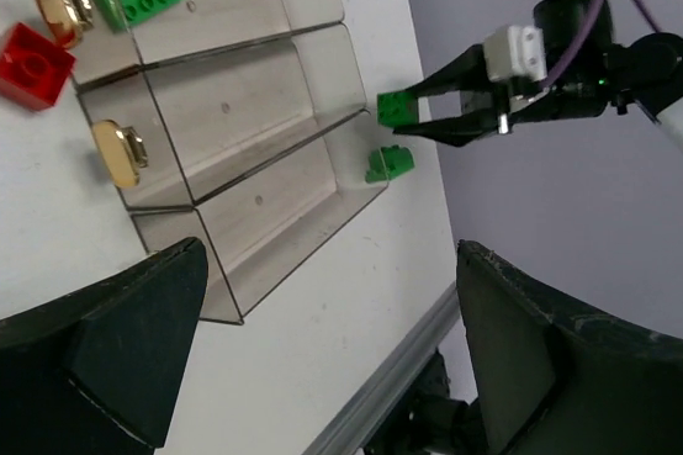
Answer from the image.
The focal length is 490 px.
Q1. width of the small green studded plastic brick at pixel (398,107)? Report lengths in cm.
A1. 4.2

